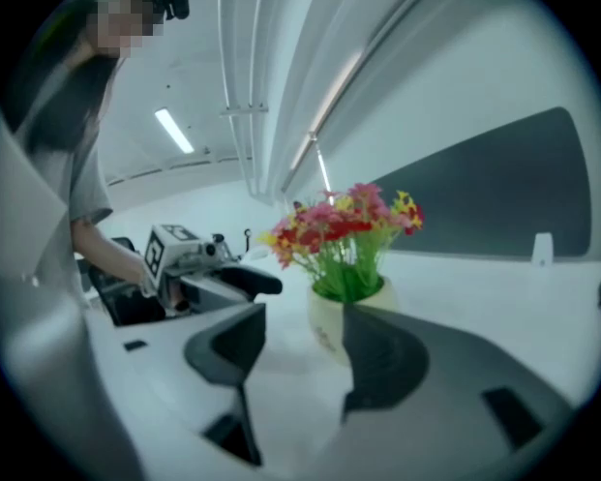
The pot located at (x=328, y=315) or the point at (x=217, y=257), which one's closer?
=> the pot located at (x=328, y=315)
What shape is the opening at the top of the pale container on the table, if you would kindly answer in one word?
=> Round
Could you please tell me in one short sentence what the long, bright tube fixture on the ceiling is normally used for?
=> It is normally used to light the room.
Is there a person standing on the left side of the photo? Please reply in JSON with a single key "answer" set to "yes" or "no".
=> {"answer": "yes"}
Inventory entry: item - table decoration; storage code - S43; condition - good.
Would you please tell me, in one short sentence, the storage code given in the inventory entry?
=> The storage code is S43.
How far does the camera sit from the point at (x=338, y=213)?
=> 130 mm
